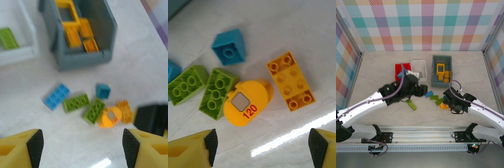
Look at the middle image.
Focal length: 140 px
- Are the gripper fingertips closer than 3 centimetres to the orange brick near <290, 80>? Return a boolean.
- False
